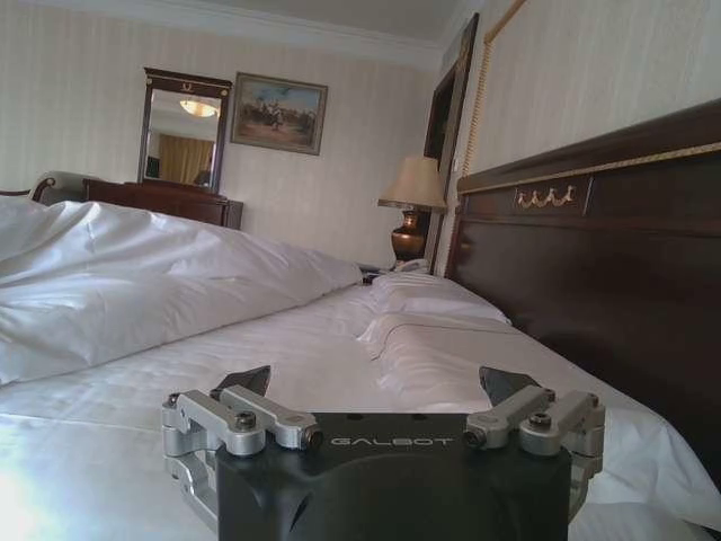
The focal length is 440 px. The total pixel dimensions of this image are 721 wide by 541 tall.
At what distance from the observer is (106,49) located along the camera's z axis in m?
3.761

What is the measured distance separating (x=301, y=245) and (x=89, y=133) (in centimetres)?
209.5

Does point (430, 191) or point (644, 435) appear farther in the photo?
point (430, 191)

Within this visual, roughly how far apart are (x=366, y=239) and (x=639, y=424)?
136.95 inches

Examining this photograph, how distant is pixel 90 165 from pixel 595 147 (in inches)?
162.29

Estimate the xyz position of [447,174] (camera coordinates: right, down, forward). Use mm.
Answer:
(599, -647, 2848)

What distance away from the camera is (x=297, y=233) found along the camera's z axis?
4026mm

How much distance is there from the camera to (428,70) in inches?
152.03

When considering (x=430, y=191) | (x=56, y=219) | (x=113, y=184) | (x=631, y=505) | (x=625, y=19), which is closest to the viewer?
(x=631, y=505)

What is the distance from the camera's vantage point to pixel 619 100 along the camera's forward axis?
3.614 feet

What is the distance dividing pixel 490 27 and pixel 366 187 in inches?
71.16

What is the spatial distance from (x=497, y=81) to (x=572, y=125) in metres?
0.945

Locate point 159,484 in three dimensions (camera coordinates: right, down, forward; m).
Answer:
(-0.227, 0.243, 0.508)

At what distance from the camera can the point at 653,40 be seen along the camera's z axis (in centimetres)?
100.1

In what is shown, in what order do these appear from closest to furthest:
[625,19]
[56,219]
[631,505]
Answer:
1. [631,505]
2. [56,219]
3. [625,19]

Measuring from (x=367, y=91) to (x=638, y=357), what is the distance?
3526mm

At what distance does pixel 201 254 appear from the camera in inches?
44.19

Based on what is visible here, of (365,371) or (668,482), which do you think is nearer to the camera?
(668,482)

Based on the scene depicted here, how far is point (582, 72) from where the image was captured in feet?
4.268

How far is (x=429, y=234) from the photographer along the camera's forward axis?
306.4cm

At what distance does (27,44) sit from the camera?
373.9 centimetres

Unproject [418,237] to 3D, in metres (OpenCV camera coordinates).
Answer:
(0.388, -0.226, 2.702)

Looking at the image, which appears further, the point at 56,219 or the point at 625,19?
the point at 625,19
